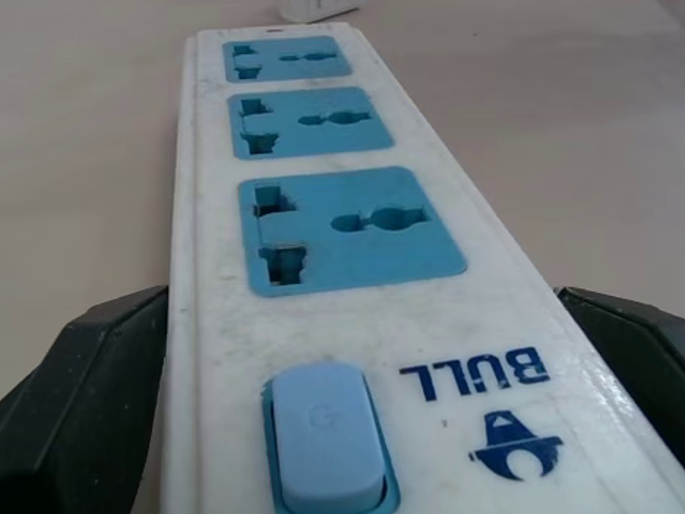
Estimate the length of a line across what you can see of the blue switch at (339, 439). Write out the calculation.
Real span ≈ 1.2 cm
Edge pixels: (277, 448), (378, 434)
Apparent span = √((378 - 277)² + (448 - 434)²) = 102 px
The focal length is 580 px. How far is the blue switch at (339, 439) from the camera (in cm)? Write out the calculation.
Depth = focal length · real span / apparent span = 580 · 1.2 / 102 = 6.8 cm
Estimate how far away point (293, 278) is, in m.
0.096
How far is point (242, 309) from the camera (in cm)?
8.5
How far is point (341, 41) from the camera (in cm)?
17.3
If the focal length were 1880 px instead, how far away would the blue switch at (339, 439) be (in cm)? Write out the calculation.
Depth = focal length · real span / apparent span = 1880 · 1.2 / 102 = 22.1 cm
